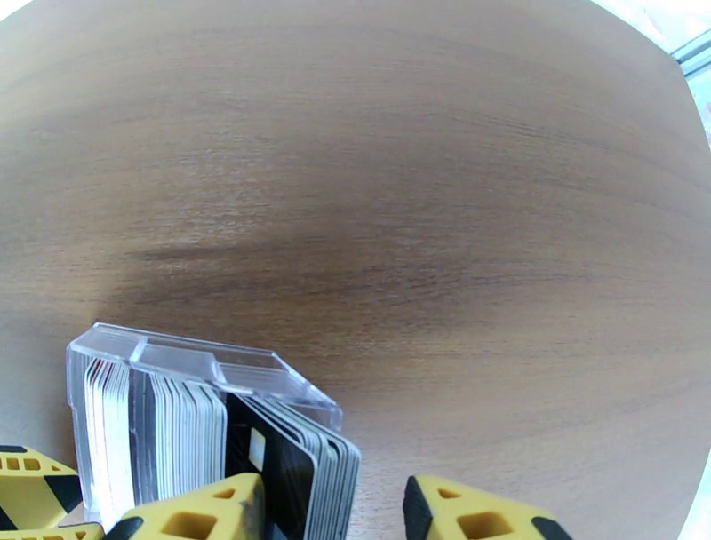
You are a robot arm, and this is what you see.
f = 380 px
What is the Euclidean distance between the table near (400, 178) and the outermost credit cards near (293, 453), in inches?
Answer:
~5.1 inches
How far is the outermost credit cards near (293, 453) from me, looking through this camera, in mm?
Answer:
~85 millimetres
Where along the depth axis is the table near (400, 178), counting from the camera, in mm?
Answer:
~167 millimetres
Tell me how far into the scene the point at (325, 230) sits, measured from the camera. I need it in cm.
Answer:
~16.3 centimetres
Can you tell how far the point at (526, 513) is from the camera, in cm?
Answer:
~6.4 centimetres
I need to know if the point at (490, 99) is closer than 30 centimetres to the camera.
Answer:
Yes
